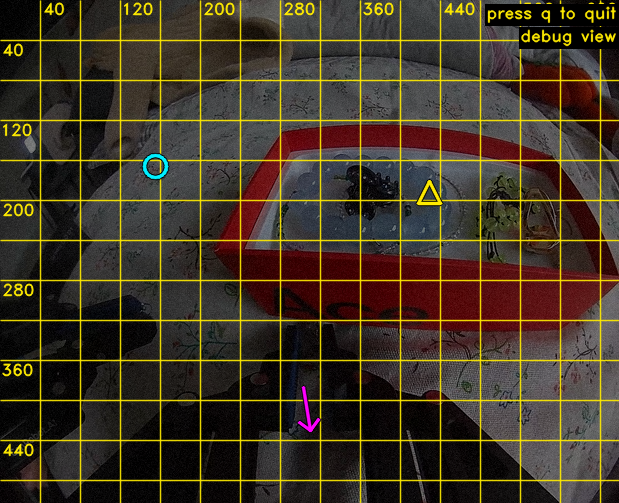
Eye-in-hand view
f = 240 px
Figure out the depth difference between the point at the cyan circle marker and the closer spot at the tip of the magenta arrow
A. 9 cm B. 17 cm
B
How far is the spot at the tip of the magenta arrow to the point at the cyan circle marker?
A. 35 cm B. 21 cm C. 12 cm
A
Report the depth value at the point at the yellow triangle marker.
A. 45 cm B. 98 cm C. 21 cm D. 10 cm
D
